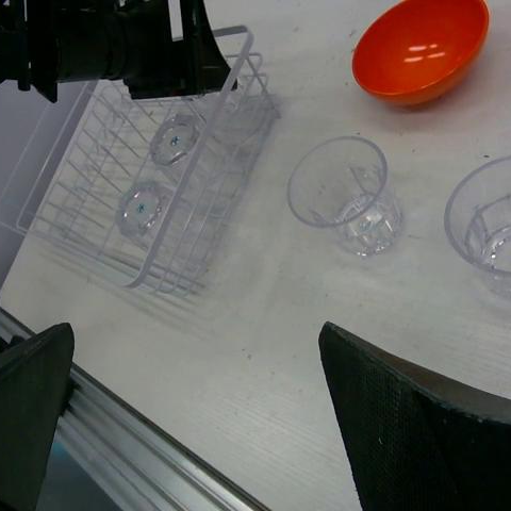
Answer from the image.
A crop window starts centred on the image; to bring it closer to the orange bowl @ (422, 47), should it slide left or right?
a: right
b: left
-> a
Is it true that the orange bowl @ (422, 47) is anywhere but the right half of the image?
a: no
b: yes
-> a
